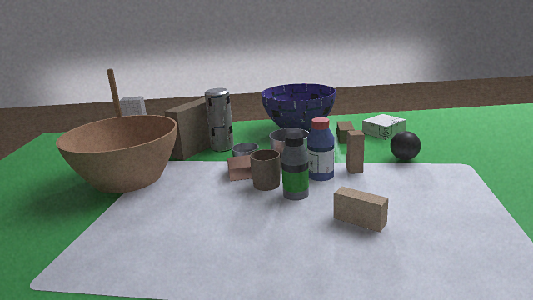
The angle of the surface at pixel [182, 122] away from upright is 1°.
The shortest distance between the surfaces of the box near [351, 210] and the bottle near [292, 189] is 6.8 cm.
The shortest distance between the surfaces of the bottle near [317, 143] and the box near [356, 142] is 2.9 cm.
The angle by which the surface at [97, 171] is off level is 67°.
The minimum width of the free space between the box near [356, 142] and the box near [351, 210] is 13.4 cm.
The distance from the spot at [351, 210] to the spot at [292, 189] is 11.1 cm.
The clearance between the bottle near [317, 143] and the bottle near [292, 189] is 3.9 cm.
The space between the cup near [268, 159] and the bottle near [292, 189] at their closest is 1.6 cm.
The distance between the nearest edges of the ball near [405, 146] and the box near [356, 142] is 7.0 cm.
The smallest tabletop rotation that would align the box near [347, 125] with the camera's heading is 5°.
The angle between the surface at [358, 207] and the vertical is 0°.
